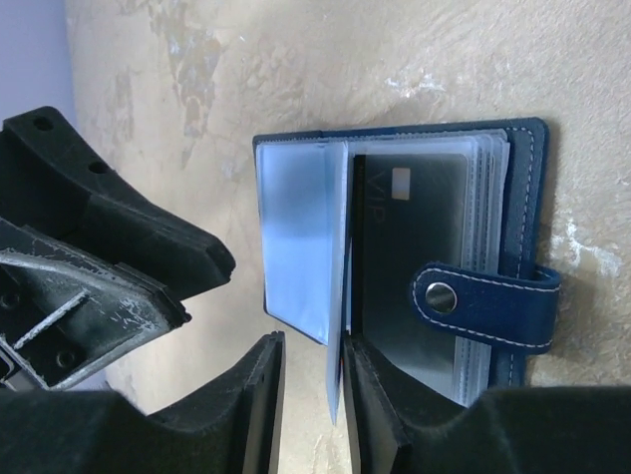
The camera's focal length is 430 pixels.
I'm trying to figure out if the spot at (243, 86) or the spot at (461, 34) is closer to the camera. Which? spot at (461, 34)
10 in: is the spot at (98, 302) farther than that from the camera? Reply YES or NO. NO
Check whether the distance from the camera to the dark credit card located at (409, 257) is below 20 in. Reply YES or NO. YES
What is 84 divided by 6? 14
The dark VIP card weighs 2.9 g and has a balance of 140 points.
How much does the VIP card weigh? 2.9 g
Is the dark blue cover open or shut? The dark blue cover is open.
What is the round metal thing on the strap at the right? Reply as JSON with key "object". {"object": "snap button"}
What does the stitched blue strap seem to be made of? Leather or imitation leather
